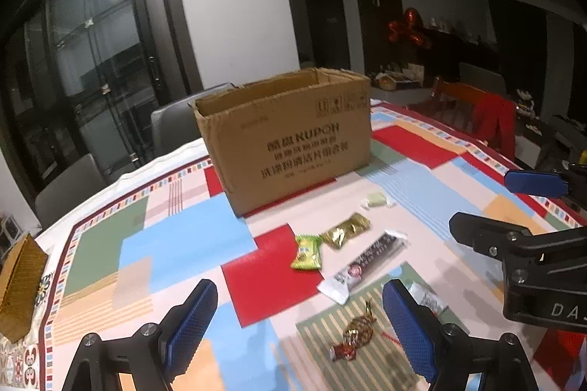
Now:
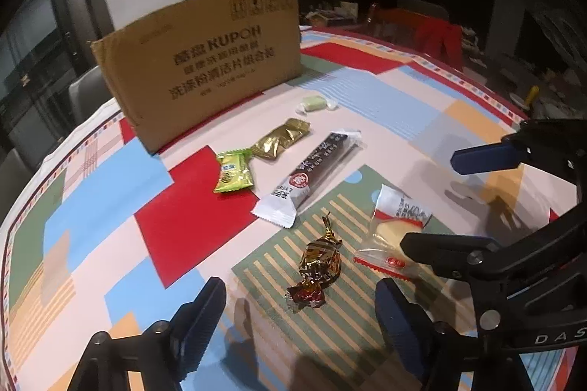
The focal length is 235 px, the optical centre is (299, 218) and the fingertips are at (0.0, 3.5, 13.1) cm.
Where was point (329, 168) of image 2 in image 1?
[379, 262]
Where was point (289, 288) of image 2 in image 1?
[333, 345]
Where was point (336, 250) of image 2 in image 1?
[370, 326]
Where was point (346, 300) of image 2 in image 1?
[370, 360]
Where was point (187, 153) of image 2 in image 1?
[270, 226]
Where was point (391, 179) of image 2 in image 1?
[424, 277]
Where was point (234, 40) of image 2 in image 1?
[317, 134]
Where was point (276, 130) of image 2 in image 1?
[343, 222]
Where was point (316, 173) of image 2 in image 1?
[368, 266]
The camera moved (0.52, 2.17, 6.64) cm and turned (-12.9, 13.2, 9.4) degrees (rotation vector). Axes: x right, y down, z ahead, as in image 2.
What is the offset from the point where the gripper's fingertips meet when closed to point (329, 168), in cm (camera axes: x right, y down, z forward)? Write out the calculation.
Match in image 1: (379, 262)
Lens distortion: too large to triangulate
Depth by eye: about 17.5 cm
Right of the camera = (x - centre x) * depth / focal length = (329 - 299) * 17.5 / 235 = 2.2 cm
Down from the camera = (y - centre y) * depth / focal length = (168 - 218) * 17.5 / 235 = -3.7 cm
From the fingertips = (right, down, depth) - fingertips = (2.2, -3.7, 17.5) - (0.0, 3.5, 13.1) = (2.2, -7.2, 4.4) cm
Between the fingers? no
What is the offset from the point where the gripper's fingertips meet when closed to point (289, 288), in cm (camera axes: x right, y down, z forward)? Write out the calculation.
Match in image 1: (333, 345)
Lens distortion: too large to triangulate
Depth by eye: about 11.8 cm
Right of the camera: about -0.5 cm
Down from the camera: about 3.7 cm
From the fingertips = (right, down, depth) - fingertips = (-0.5, 3.7, 11.8) - (0.0, 3.5, 13.1) = (-0.5, 0.2, -1.3) cm
Between the fingers? yes
